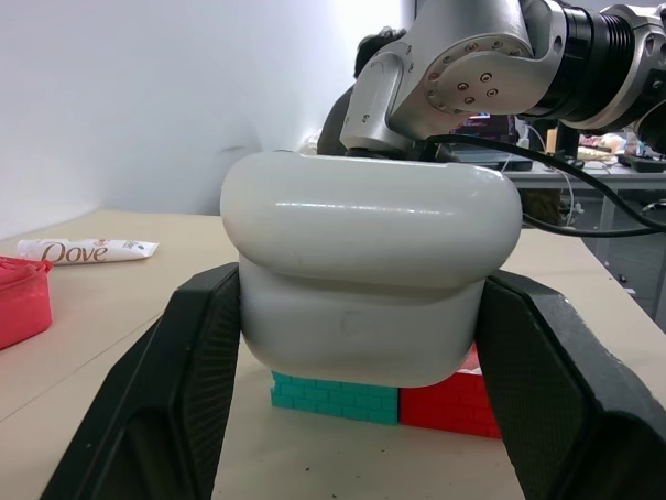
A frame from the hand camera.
straight-line distance the surface at (x=582, y=65) to the white case at (x=371, y=283)	21.0 centimetres
the white case at (x=371, y=283) distance to camera	8.4 centimetres
the surface at (x=298, y=475) / the surface at (x=36, y=311) distance	28.3 centimetres
range the surface at (x=374, y=143) to the surface at (x=264, y=212)	18.2 centimetres
the surface at (x=374, y=143) camera depth	24.7 centimetres
